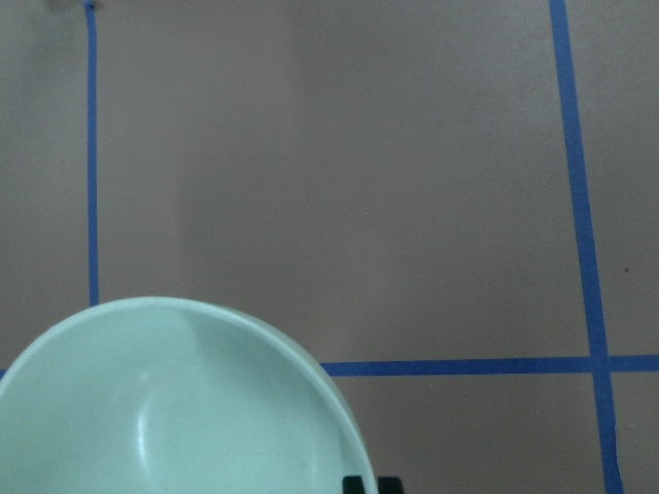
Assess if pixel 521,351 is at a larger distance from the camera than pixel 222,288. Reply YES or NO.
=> NO.
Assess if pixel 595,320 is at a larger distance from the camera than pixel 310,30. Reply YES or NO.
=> NO.
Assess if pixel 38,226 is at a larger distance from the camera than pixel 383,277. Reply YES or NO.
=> YES.
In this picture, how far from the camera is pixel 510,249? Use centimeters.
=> Around 32.1 centimetres.
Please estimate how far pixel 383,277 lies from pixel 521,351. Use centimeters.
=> Around 10.4 centimetres.
